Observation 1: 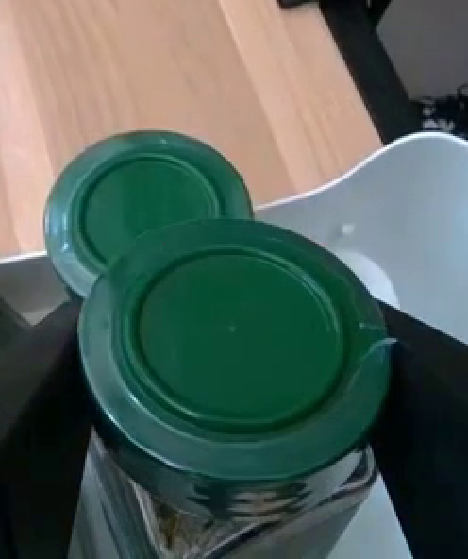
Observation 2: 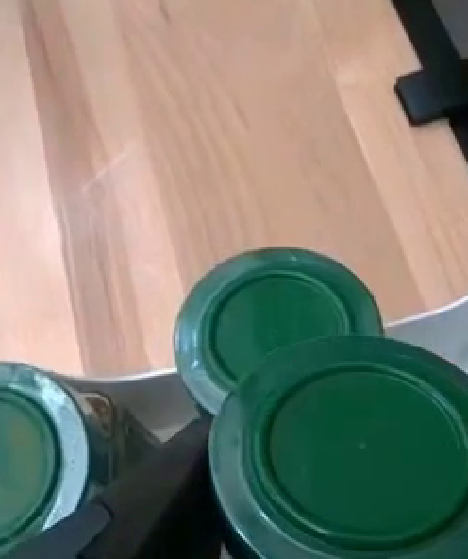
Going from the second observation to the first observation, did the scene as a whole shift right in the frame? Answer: no
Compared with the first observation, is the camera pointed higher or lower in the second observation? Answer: higher
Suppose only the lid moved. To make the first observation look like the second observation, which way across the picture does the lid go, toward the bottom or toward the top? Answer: toward the bottom
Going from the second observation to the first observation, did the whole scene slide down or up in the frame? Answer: up
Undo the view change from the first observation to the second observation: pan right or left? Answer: right
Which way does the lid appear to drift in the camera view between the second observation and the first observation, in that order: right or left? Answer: left
